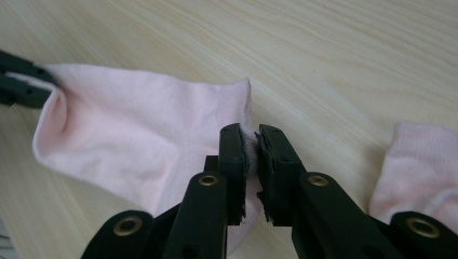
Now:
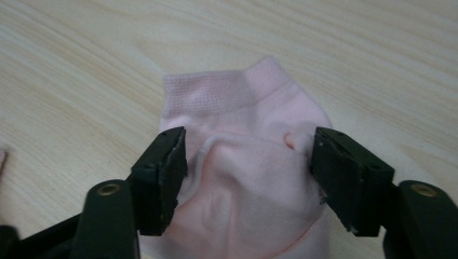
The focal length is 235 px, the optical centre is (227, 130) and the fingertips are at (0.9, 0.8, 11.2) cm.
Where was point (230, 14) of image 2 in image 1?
[424, 70]
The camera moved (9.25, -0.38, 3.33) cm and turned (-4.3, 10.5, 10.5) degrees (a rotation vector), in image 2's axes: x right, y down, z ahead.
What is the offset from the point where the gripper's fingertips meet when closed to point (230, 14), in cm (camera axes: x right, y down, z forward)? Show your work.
Match in image 1: (424, 70)
Lens distortion: small
Without the rotation = (424, 70) rotated by (4.3, -10.5, -10.5) degrees = (350, 31)
Shift in x = 350 - 230 = 120 px
Pixels from centre = 350 - 227 = 123 px
Depth = (focal length * move right - pixels from centre * move ahead) / shift = (235 * 9.25 - 123 * 3.33) / 120 = (2173.75 - 409.59) / 120 = 1764.16 / 120 = 14.7 cm
Right of the camera = (x - centre x) * depth / focal length = (230 - 227) * 14.7 / 235 = 0.2 cm
Down from the camera = (y - centre y) * depth / focal length = (14 - 130) * 14.7 / 235 = -7.3 cm
From the fingertips = (right, down, depth) - fingertips = (0.2, -7.3, 14.7) - (0.9, 0.8, 11.2) = (-0.7, -8.1, 3.5) cm
Is that point where the fingertips would close? no
